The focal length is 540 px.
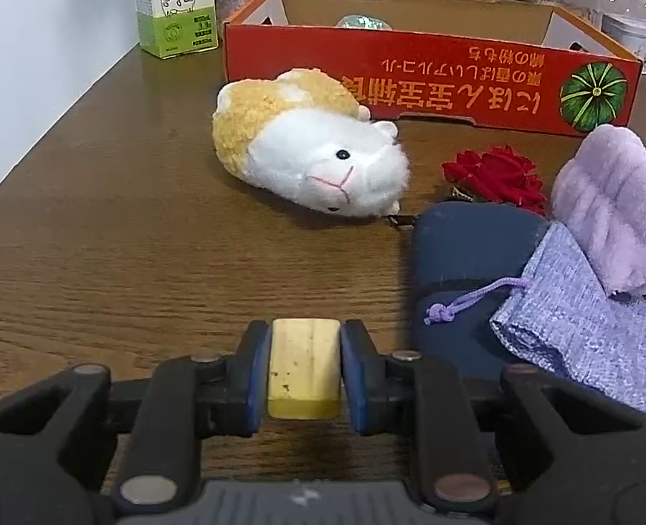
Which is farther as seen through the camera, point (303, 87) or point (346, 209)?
point (303, 87)

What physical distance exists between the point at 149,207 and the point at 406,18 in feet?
1.302

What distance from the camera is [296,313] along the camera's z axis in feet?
0.739

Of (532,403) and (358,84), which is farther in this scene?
(358,84)

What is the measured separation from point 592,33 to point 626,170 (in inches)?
11.87

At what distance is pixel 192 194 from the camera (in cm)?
30.2

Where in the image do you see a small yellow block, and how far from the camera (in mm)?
(303, 366), 127 mm

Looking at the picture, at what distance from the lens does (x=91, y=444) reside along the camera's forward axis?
81 mm

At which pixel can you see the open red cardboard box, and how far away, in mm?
(425,78), 367 mm

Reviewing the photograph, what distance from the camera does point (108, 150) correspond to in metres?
0.350

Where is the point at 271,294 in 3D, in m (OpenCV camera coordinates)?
(-0.023, 0.014, 0.235)

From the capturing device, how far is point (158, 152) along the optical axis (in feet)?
1.133

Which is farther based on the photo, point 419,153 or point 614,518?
point 419,153

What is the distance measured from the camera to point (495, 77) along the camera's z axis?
0.361m

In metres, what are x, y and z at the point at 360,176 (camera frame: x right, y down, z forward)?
(0.018, -0.040, 0.249)

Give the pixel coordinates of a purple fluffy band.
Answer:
(626, 204)

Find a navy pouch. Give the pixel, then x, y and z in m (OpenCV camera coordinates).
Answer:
(461, 254), at (0.055, -0.003, 0.210)

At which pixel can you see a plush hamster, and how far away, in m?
[310, 150], 0.255 m

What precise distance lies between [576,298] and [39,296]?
22.9 centimetres

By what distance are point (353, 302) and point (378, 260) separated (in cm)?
3.3

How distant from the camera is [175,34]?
520mm

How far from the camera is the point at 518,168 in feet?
0.854

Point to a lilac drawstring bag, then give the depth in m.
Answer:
[597, 334], 0.169 m
